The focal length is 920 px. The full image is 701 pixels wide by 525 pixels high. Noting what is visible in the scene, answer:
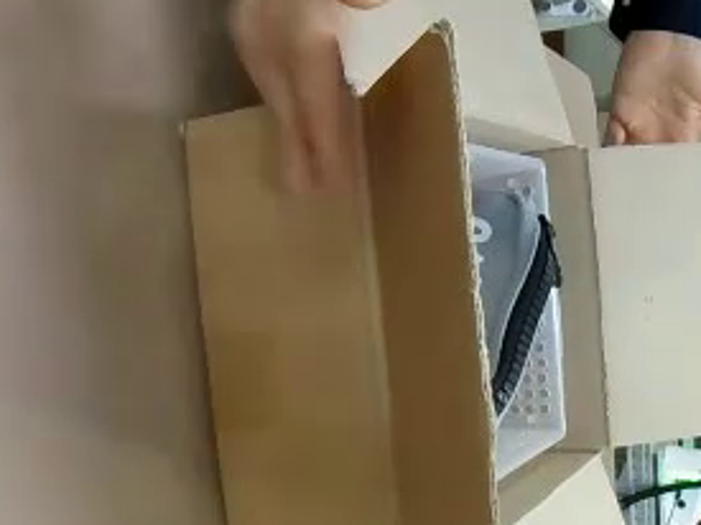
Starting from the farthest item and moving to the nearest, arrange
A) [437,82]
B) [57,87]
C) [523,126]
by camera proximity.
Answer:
[523,126], [57,87], [437,82]

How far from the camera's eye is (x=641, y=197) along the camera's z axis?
2.212 ft

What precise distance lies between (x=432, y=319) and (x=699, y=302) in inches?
15.34

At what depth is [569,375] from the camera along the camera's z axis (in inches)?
27.88

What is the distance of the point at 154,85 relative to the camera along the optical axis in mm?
446

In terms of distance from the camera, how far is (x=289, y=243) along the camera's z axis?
0.432 meters

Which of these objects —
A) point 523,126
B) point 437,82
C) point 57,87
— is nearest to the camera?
point 437,82

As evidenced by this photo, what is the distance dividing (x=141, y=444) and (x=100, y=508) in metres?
0.039

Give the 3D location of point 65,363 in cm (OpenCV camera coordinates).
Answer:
(-12.2, 4.0, 38.2)

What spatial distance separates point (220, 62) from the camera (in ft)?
1.612

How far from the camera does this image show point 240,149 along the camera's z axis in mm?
445

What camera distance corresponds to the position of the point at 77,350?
1.277 ft

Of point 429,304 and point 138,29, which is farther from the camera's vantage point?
point 138,29

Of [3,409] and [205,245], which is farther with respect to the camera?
[205,245]

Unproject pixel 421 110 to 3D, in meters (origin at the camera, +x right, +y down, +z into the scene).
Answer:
(0.026, -0.057, 0.346)

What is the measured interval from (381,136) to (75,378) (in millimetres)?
165

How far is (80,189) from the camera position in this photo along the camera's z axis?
39.9cm

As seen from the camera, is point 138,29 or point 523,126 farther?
point 523,126

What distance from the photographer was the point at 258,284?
1.451 ft

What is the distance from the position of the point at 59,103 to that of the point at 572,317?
44.7cm

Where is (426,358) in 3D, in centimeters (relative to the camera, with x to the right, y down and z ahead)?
(3.0, 3.7, 36.0)

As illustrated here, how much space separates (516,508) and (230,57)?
0.329 metres

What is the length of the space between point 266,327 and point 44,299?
0.111 metres
